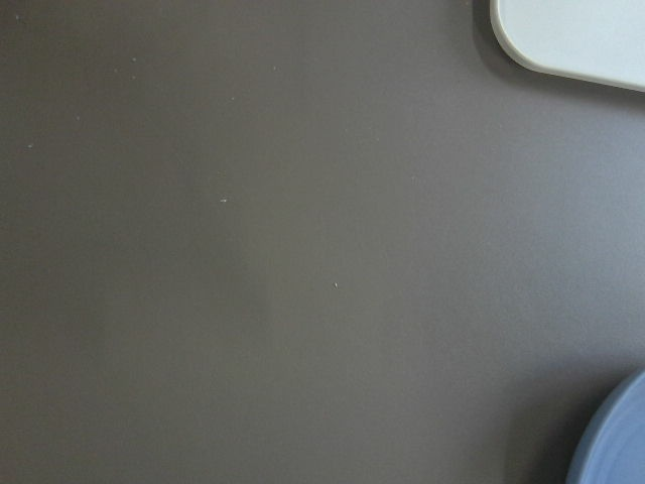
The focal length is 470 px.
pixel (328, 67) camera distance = 268 mm
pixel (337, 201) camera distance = 260 mm
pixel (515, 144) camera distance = 290 mm
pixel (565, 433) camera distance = 277 mm
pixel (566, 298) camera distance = 287 mm
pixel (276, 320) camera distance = 245 mm
